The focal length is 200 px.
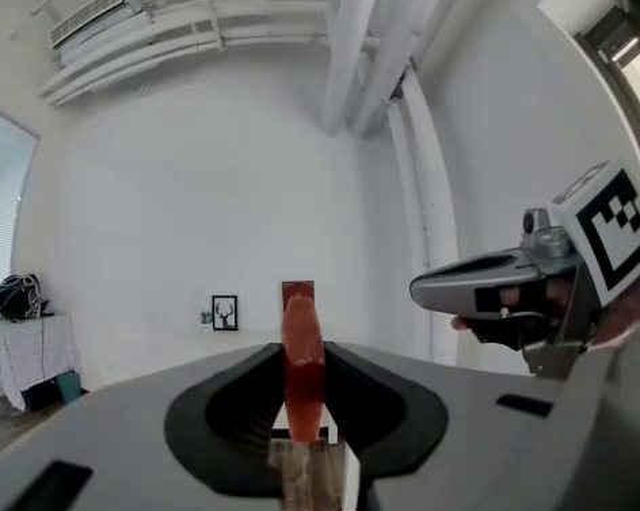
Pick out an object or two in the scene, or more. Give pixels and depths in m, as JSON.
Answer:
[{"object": "meat", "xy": [303, 355], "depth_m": 0.097}]

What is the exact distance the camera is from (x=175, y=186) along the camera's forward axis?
1.091 m

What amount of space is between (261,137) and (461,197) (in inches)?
47.43

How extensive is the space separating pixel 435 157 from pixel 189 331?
1.533 m

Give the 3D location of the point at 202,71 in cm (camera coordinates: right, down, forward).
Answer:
(-95.9, -156.5, 115.9)

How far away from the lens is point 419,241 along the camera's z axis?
855 mm

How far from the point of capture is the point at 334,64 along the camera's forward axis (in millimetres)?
707

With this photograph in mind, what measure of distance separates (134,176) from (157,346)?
3.939 feet

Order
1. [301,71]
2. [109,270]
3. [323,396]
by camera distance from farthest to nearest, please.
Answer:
[301,71] > [109,270] > [323,396]

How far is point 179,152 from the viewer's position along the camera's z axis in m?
1.104

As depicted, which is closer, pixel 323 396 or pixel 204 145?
pixel 323 396

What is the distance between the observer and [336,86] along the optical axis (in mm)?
820

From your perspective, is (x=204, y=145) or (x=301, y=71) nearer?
(x=204, y=145)

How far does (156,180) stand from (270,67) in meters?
1.266

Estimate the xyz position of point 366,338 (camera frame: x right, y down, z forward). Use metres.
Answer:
(0.275, 0.480, 1.158)

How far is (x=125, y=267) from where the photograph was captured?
101.9cm

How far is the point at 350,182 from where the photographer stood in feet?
3.973

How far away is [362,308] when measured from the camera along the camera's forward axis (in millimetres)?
1167
